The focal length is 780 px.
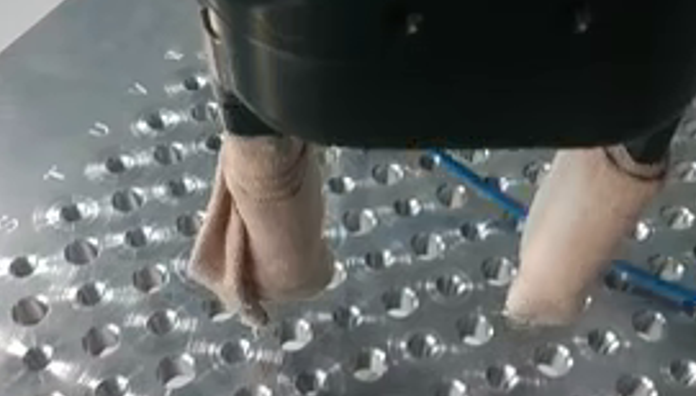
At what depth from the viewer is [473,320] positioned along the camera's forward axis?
194 mm

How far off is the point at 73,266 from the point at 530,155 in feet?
0.432

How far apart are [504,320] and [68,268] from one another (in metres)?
0.112

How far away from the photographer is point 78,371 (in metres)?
0.182

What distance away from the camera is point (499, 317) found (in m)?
0.194

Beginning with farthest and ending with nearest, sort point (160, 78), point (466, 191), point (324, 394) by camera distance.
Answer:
point (160, 78), point (466, 191), point (324, 394)

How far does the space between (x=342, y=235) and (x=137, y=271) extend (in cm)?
5.4

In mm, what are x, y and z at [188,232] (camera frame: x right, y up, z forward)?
(-43, -9, 213)

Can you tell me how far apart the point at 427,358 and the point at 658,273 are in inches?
2.70

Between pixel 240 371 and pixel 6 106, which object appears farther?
pixel 6 106

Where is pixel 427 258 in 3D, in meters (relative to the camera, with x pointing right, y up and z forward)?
(0.021, -0.016, 0.207)

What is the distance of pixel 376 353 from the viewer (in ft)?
0.613

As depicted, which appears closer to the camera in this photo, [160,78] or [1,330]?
[1,330]

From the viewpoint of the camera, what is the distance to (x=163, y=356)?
186 mm

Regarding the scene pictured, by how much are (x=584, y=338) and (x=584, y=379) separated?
0.012 m

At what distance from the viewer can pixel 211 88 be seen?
250 millimetres

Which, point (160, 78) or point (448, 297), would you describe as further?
point (160, 78)

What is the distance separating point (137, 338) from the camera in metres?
0.189

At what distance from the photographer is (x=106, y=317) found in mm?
192

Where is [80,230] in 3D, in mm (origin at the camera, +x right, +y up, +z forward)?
(-71, -9, 210)

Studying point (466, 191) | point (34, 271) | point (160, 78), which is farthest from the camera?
point (160, 78)

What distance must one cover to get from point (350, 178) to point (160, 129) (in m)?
0.060

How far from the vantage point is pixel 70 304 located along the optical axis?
0.195 metres
